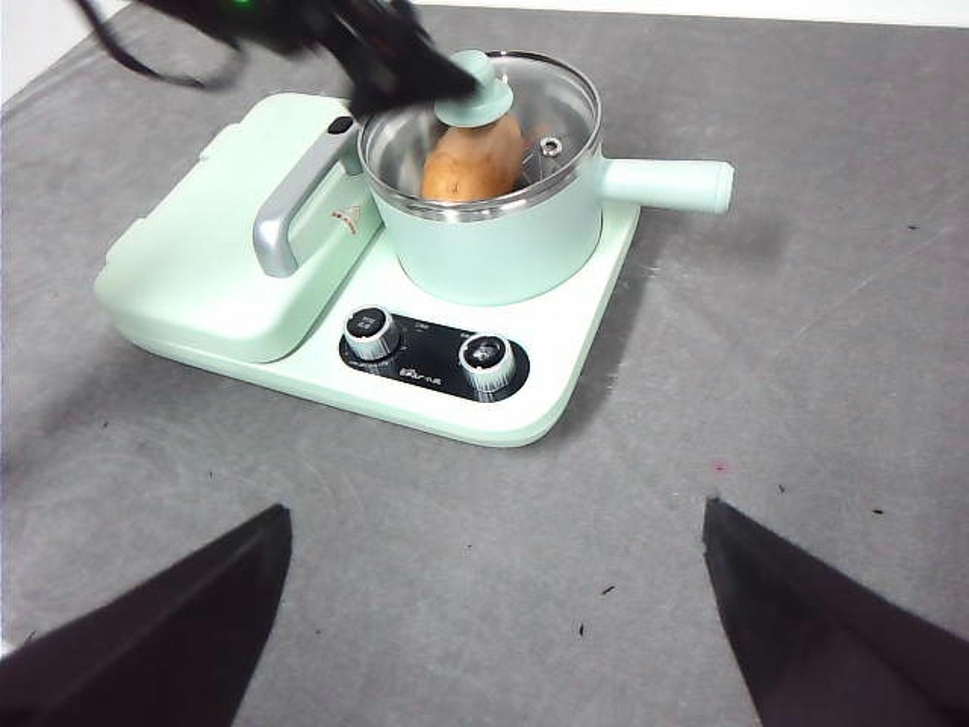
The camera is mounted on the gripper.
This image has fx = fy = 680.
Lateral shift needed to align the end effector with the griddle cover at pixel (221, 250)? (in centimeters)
Left: 19.5 centimeters
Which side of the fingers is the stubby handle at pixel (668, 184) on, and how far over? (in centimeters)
Right: 10.6 centimeters
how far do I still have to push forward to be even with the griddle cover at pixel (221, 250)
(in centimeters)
37.8 centimeters
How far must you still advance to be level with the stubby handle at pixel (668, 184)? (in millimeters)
331 millimeters
